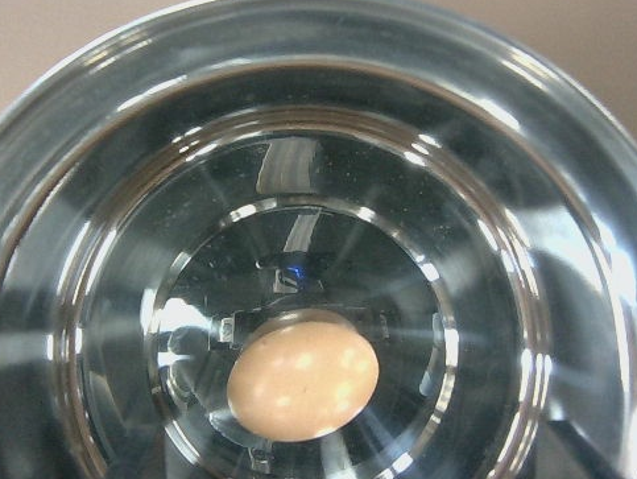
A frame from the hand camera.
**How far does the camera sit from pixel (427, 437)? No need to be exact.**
27 centimeters.

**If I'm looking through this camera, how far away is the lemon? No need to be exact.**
I can't answer that: there isn't a lemon in the photo.

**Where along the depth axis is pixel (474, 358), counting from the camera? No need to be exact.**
27 centimeters.

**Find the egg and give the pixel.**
(301, 375)

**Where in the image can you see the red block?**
No red block in view, so I can't say.

